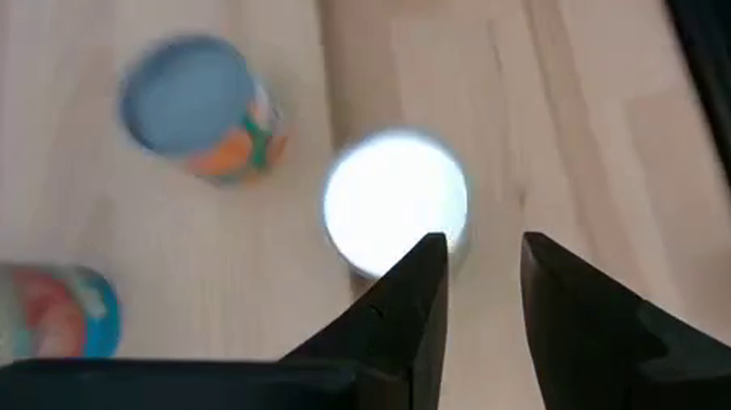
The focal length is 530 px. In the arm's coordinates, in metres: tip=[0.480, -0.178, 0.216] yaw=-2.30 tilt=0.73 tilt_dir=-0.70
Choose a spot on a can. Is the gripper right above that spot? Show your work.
Can: pixel (393, 203)
Spot straight below the gripper: (462, 328)
Gap right in the picture ≈ -0.031 m
Gap up in the picture ≈ 0.046 m
Picture right, in the arm's axes = (cos(yaw), sin(yaw)) = (cos(-2.30), sin(-2.30)) = (-0.666, -0.746)
Picture up, in the arm's axes = (-sin(yaw), cos(yaw)) = (0.746, -0.666)
Move = gap right * picture right + gap up * picture up = -0.031 * (-0.666, -0.746) + 0.046 * (0.746, -0.666) = (0.055, -0.008) m
Goal = tip + move = (0.480, -0.178) + (0.055, -0.008) = (0.535, -0.186) m
Length of the move = sqrt(0.055^2 + (-0.008)^2) = 0.056 m
Lined up (within 0.02 m)? 0.056 >= 0.02, so no
